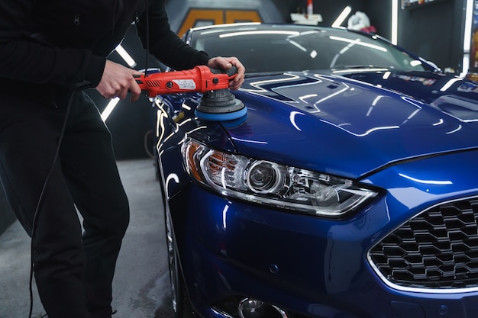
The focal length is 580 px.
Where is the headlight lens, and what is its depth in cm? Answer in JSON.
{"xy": [272, 182], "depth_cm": 173.7}
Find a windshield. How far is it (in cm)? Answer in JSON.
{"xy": [302, 49], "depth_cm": 296.4}
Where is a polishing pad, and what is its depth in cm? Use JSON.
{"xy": [220, 106], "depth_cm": 192.0}
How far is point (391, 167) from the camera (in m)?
1.674
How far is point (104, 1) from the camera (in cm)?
180.0
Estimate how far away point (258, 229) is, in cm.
169.1
